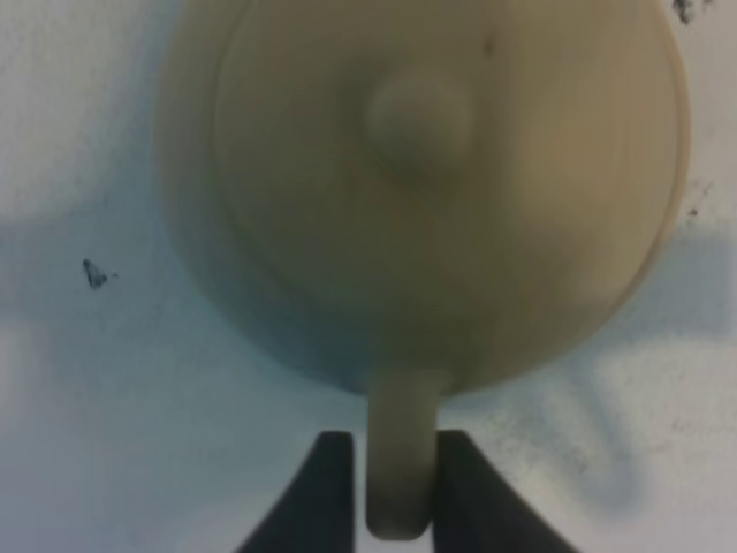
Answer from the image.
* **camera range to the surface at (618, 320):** 0.17 m
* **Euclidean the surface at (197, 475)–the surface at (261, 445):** 0.02 m
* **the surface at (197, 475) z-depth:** 0.18 m
